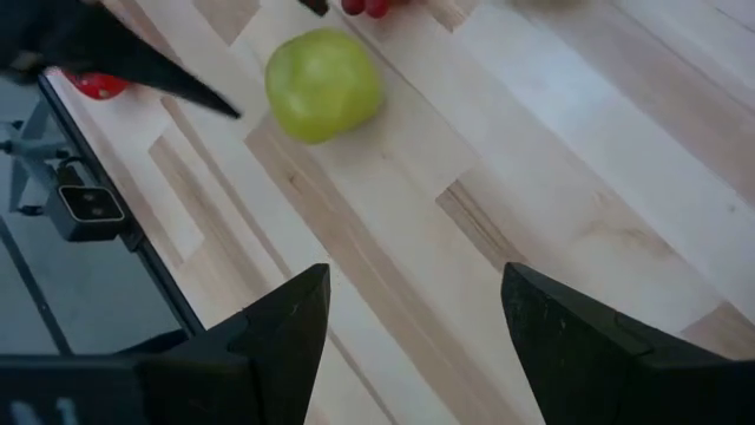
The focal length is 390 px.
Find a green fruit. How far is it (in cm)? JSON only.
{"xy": [323, 82], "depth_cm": 23.6}
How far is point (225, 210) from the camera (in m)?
0.344
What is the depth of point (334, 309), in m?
0.305
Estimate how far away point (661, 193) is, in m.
0.228
